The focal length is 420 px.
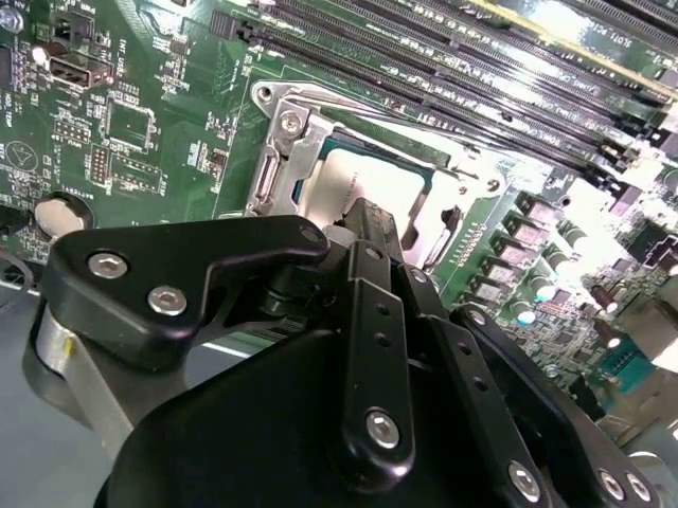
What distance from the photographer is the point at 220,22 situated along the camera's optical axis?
0.124 metres

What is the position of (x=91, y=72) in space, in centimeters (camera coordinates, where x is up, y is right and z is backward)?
(6.0, -8.1, -13.8)

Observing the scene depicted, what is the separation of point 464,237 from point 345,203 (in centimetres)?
5.4

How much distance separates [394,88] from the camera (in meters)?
0.147

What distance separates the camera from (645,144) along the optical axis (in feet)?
0.467

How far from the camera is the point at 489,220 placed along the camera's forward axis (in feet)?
0.571

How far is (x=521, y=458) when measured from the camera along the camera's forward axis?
0.226 ft

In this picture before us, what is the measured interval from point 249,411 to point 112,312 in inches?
1.04

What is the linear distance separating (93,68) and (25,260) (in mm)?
101

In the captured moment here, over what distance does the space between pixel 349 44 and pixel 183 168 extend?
0.079 metres

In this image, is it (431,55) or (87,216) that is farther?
(87,216)

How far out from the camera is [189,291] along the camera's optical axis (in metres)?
0.075

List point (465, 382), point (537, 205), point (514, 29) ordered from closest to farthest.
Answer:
1. point (465, 382)
2. point (514, 29)
3. point (537, 205)

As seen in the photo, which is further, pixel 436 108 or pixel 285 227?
pixel 436 108

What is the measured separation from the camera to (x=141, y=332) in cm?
6.6

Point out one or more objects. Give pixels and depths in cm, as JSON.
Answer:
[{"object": "cpu", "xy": [341, 176], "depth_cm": 15.8}]

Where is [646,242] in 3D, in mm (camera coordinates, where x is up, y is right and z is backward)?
(4, 128, -172)

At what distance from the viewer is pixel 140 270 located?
7.4cm
